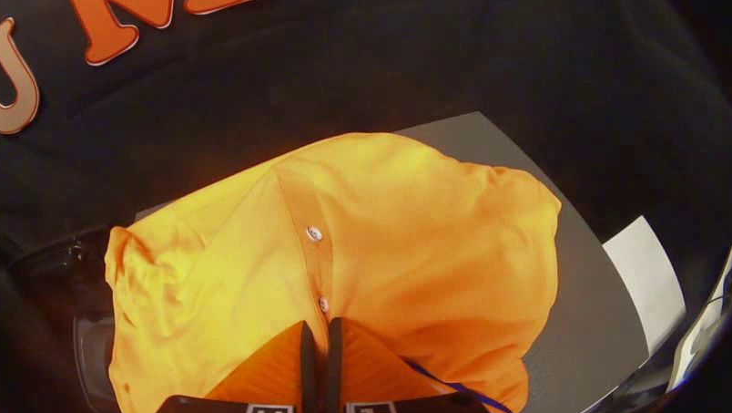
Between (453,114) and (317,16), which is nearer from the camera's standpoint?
(317,16)

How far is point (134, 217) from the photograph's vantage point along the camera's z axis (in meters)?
0.664

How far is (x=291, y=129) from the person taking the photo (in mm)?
635

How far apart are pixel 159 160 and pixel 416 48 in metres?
0.652

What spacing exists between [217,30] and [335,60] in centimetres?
24.6

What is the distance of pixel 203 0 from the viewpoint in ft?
1.096

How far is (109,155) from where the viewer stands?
492mm

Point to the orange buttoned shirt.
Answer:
(369, 251)

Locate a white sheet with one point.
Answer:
(646, 277)

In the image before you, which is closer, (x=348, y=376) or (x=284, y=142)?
(x=348, y=376)

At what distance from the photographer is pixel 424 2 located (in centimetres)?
47.1

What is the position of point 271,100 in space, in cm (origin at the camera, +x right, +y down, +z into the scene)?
(-18.9, -25.4, 56.2)

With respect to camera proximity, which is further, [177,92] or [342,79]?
[342,79]

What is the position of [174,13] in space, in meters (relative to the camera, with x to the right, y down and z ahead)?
(-0.315, -0.396, 0.329)

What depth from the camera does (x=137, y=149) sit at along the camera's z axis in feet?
1.692

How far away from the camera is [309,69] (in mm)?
534

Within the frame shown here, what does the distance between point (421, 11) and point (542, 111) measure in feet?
1.939

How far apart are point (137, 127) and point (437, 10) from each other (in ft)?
2.325

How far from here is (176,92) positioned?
459 mm
